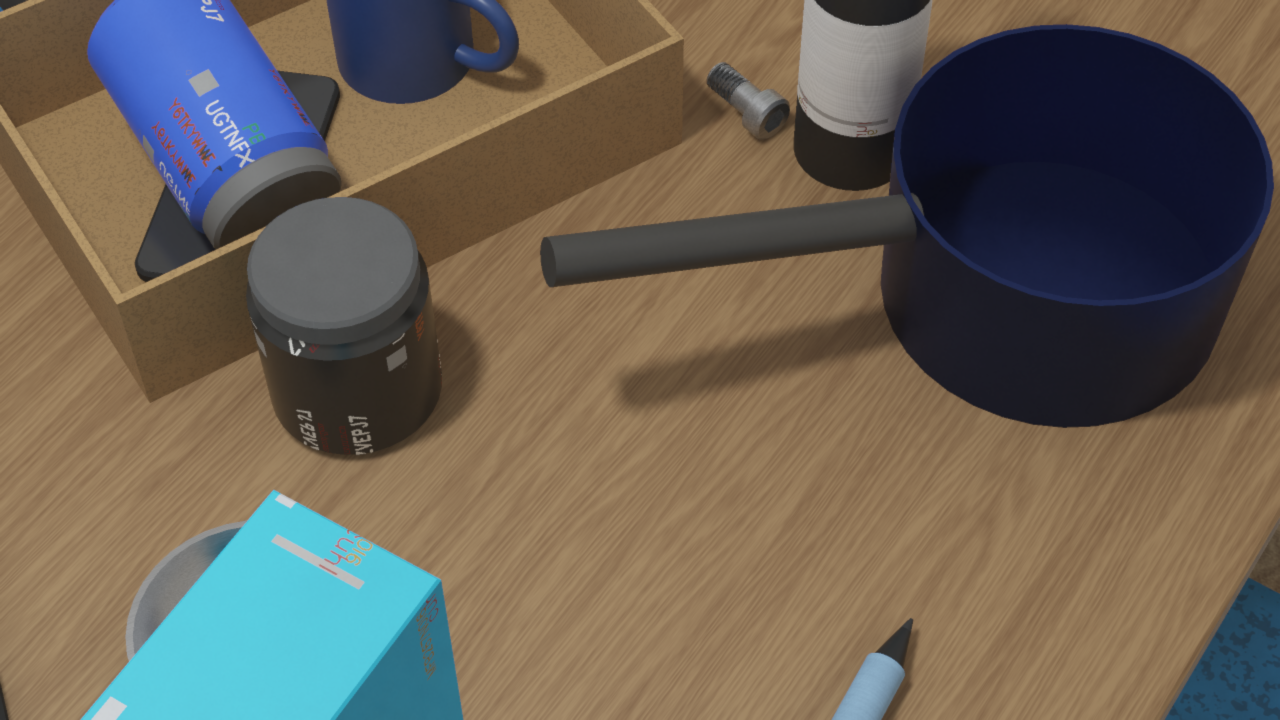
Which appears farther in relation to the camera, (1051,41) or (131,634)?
(1051,41)

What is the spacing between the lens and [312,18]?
112.6 cm

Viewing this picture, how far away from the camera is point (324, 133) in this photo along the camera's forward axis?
1.068m

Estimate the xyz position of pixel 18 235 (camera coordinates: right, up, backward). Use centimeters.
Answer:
(-31.0, 6.2, -104.0)

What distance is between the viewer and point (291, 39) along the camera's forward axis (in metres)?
1.117

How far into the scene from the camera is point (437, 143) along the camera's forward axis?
107.2cm

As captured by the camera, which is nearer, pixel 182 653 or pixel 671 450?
pixel 182 653

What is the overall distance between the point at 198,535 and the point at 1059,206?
1.479 ft

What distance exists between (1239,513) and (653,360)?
0.277 m

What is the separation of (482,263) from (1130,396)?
31.7 centimetres

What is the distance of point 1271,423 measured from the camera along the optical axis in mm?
969

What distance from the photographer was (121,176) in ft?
3.475

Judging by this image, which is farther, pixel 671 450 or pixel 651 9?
pixel 651 9

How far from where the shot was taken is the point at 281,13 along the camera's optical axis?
112.9 centimetres

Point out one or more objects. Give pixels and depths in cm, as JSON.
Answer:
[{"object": "pot", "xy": [1036, 207], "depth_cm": 104.3}, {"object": "jar", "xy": [344, 325], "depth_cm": 88.3}]

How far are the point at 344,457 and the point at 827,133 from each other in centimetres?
28.5

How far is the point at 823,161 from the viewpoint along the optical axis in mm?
1045

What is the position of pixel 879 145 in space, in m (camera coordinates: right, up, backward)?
(0.118, 0.106, -1.030)
